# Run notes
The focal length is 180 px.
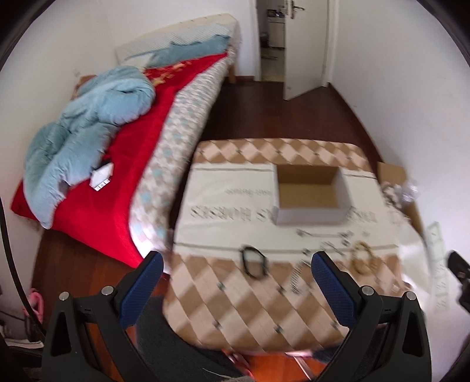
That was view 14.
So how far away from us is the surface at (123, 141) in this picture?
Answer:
Roughly 57.5 cm.
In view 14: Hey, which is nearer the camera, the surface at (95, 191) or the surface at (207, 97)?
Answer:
The surface at (95, 191) is closer.
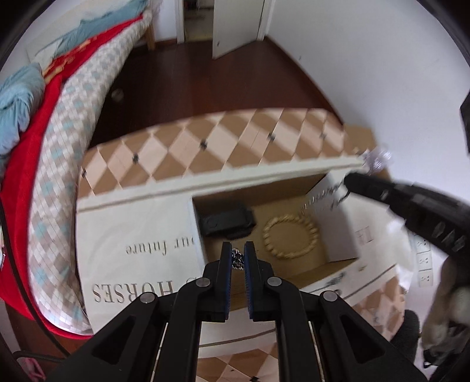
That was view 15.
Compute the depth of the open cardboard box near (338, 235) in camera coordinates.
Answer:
I'd estimate 21.2 cm.
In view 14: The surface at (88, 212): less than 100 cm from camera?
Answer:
yes
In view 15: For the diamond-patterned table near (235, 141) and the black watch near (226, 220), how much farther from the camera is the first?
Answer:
It's 10.1 cm deeper.
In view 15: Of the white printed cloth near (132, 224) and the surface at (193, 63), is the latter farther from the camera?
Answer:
yes
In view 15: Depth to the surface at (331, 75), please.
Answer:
Around 84.3 cm.
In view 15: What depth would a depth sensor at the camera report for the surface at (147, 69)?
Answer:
Roughly 105.9 cm from the viewpoint.
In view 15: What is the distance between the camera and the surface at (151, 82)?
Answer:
Somewhere near 98.9 cm.
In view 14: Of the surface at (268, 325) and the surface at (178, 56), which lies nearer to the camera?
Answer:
The nearer one is the surface at (268, 325).
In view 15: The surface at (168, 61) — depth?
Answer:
Roughly 111.4 cm from the viewpoint.
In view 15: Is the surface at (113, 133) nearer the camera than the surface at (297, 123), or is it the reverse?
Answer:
The surface at (297, 123).
